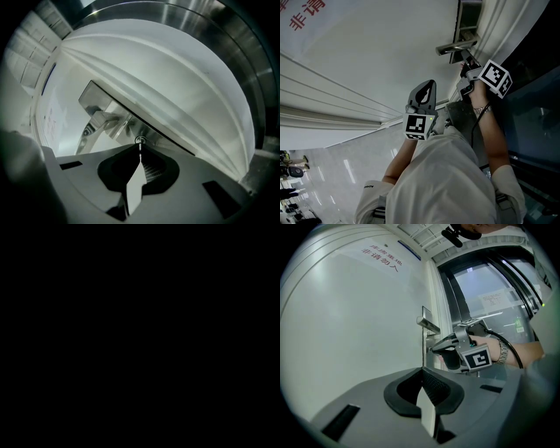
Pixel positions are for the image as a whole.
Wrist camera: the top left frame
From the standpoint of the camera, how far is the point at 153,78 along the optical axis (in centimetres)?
9.8

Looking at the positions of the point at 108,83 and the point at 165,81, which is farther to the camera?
the point at 108,83

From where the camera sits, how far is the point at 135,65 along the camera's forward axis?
10.1 centimetres

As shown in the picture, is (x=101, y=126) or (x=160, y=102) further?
(x=160, y=102)

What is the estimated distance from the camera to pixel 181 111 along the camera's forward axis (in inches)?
3.77

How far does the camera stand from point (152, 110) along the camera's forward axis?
105 mm

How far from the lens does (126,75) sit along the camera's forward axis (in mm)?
107

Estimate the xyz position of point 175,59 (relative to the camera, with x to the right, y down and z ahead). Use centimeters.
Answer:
(5.5, -8.4, 8.4)

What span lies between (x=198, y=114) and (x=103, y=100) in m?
0.19

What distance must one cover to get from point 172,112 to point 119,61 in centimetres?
13.3

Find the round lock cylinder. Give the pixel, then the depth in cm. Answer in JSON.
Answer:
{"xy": [140, 140], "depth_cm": 12.0}

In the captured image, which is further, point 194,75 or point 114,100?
point 114,100

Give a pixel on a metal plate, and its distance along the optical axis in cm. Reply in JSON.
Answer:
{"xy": [131, 129], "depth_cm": 12.4}

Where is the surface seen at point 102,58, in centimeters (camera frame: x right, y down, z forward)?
(-8.5, -12.0, 11.2)

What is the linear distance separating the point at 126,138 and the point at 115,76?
4.87 inches

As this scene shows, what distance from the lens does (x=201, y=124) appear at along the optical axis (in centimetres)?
8.9

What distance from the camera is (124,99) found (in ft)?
0.44

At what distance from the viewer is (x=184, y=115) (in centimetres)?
9.5
